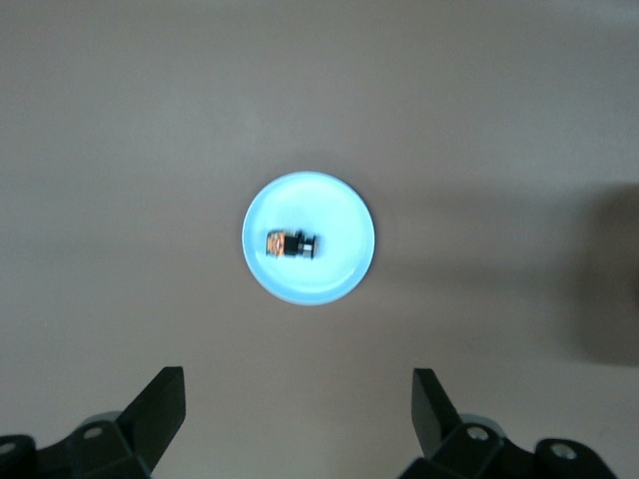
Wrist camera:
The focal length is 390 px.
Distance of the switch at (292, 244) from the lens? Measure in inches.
roughly 20.9 in

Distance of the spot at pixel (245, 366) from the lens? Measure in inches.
roughly 23.9 in

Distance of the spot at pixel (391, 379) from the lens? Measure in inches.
roughly 23.0 in

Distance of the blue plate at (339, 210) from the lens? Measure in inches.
roughly 21.2 in

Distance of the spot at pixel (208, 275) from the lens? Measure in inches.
roughly 23.0 in

